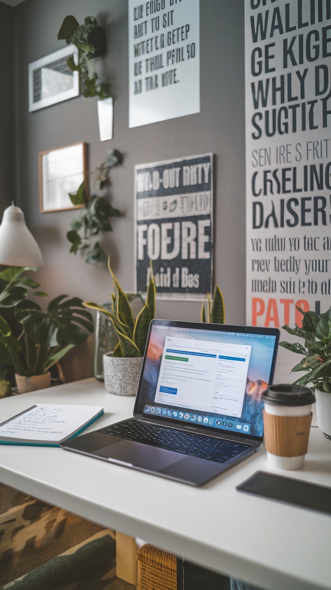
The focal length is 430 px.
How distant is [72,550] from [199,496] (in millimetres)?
1188

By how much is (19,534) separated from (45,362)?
0.69 m

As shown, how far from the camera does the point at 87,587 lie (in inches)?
58.3

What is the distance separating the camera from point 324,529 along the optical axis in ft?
2.14

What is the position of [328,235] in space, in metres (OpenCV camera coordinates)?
(0.47, -0.17, 1.25)

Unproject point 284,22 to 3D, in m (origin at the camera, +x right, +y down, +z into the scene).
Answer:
(0.36, -0.82, 1.31)

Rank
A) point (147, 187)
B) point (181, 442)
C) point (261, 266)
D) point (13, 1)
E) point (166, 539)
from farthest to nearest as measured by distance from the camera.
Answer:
1. point (13, 1)
2. point (147, 187)
3. point (261, 266)
4. point (181, 442)
5. point (166, 539)

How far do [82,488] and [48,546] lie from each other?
1.15 metres

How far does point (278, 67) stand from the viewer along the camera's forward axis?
4.36ft

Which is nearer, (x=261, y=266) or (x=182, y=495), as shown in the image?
(x=182, y=495)

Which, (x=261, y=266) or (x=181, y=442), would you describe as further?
(x=261, y=266)

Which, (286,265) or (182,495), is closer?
(182,495)

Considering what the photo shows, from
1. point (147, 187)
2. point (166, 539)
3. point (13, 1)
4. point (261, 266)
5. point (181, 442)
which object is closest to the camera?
point (166, 539)

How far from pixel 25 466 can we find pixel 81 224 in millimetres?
1227

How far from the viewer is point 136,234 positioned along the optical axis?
1.73 m

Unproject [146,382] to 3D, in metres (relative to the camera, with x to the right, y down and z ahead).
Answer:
(-0.05, 0.24, 1.21)

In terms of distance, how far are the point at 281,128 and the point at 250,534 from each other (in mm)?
1128

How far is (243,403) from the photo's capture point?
103cm

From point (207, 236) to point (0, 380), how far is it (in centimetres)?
101

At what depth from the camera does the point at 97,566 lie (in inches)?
62.8

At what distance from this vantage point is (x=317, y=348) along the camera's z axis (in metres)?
1.01

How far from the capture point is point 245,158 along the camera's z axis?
142 centimetres

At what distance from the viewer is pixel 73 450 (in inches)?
37.1
